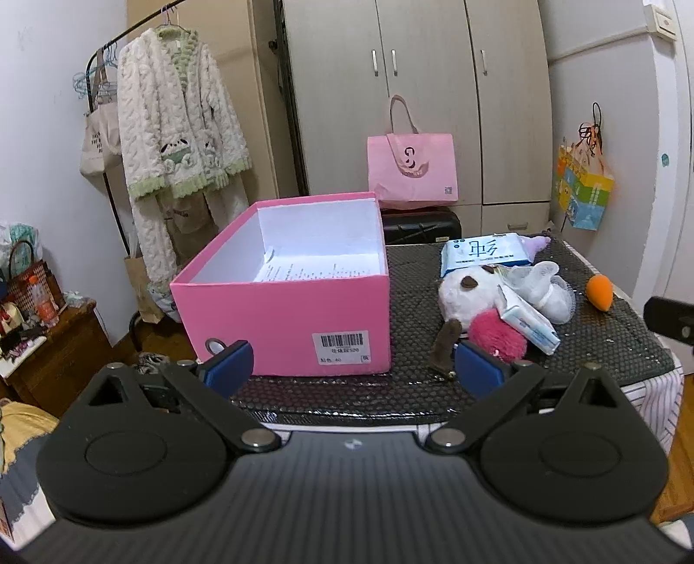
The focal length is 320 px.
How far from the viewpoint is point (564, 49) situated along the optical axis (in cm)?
82.3

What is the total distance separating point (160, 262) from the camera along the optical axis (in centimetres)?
94.9

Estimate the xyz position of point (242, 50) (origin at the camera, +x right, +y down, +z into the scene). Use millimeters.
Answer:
(-453, -919, 1080)

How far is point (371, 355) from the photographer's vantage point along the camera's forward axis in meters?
0.291

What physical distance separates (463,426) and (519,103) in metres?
1.355

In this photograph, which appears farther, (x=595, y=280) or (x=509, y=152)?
(x=509, y=152)

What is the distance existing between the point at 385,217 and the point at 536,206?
0.697 metres

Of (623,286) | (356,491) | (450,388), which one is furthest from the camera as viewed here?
(623,286)

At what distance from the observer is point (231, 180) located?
1.257 meters

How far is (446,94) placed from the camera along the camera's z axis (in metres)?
1.050

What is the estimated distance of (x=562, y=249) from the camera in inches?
19.35

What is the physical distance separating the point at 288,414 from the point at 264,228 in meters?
0.347

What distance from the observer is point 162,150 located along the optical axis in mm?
856

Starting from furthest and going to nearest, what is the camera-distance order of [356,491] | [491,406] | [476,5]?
[476,5] → [491,406] → [356,491]

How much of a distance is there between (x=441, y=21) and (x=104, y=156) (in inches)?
56.79

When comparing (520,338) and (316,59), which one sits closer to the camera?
(520,338)

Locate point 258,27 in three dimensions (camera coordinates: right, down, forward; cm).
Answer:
(-39.7, -104.0, 106.9)

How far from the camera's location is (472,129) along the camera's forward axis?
110.1 centimetres

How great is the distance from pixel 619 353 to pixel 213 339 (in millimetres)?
434

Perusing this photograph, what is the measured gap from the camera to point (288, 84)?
114.2 centimetres

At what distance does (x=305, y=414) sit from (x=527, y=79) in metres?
1.360

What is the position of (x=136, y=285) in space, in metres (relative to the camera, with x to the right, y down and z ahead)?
(-1.011, 0.080, 1.288)
